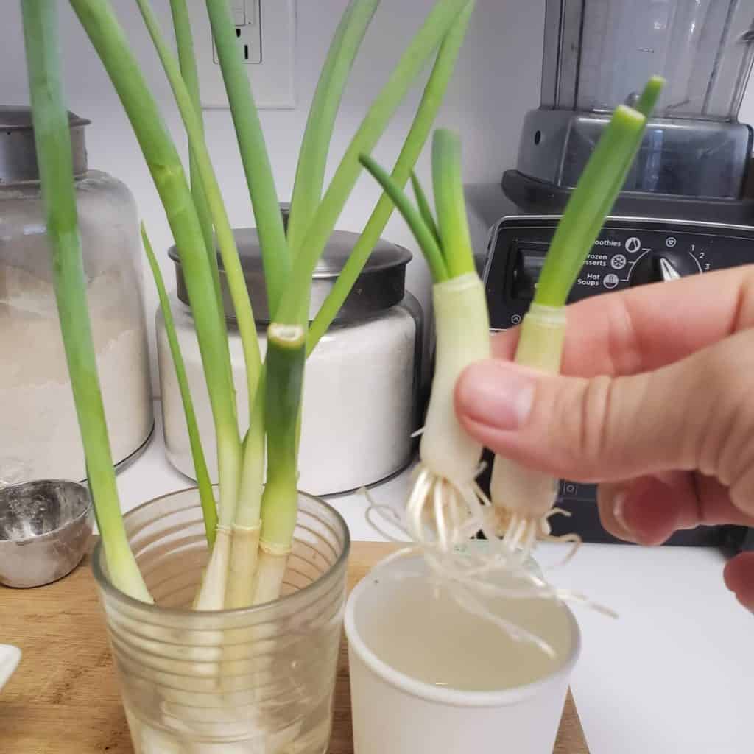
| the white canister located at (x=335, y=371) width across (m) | 0.122 |
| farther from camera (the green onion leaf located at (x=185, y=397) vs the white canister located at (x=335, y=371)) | white canister |
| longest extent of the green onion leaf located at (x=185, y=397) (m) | 0.105 |
